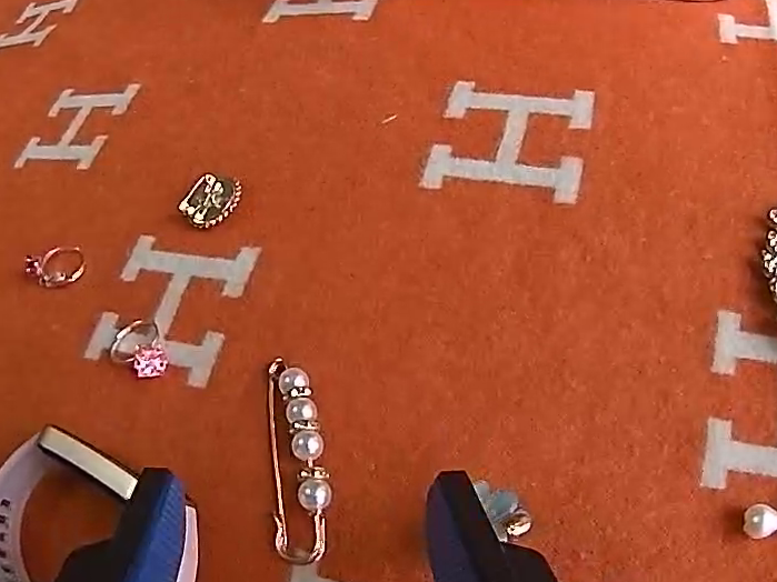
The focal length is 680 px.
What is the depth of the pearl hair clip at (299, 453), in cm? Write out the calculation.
Real size ~ 4.9 cm
Edge pixels: (295, 367), (305, 564)
Size in the image = sqrt((305 - 295)**2 + (564 - 367)**2) = 197 px
Distance from the camera = focal length * real size / size in the image = 680 * 4.9 / 197 = 16.9 cm
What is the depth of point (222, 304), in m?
0.195
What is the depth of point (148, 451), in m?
0.181
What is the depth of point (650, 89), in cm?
18.2
